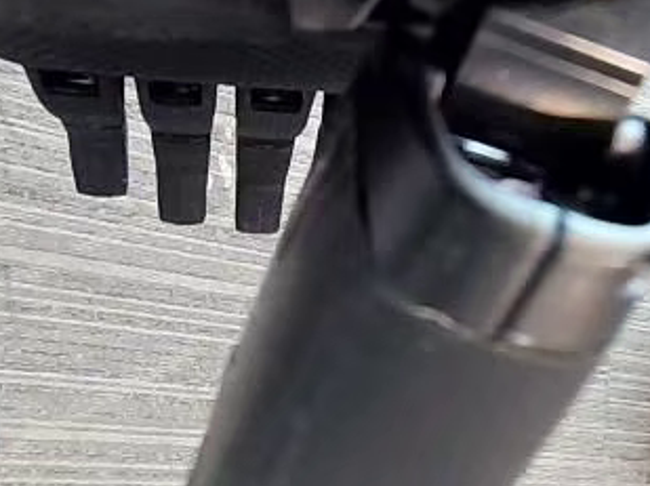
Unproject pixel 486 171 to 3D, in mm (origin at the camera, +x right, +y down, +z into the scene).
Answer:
(13, -6, 55)

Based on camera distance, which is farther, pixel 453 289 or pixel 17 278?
pixel 17 278

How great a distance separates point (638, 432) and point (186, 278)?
652 mm

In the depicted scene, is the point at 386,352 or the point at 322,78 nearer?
the point at 386,352

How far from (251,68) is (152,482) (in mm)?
615

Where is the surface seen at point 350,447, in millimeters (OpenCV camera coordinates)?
(2, 19, 61)

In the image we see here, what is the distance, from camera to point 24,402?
0.581m

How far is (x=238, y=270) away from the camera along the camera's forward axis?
674mm

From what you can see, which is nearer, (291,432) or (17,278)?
(291,432)

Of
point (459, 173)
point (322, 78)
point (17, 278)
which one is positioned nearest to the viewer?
point (459, 173)

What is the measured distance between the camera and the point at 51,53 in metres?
0.081

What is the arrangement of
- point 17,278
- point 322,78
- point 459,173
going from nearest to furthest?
point 459,173 < point 322,78 < point 17,278

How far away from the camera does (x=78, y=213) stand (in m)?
0.613

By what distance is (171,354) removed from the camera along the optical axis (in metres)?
0.636

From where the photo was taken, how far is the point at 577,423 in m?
0.853

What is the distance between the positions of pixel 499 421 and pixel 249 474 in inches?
1.03

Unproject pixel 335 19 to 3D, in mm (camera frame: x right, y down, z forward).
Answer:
(1, -21, 60)

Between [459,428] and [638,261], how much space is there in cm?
2.1

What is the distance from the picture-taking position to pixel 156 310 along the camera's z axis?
2.082ft

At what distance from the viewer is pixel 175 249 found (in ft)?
2.127

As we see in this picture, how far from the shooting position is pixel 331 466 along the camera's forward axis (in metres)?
0.062

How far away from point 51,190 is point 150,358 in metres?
0.192
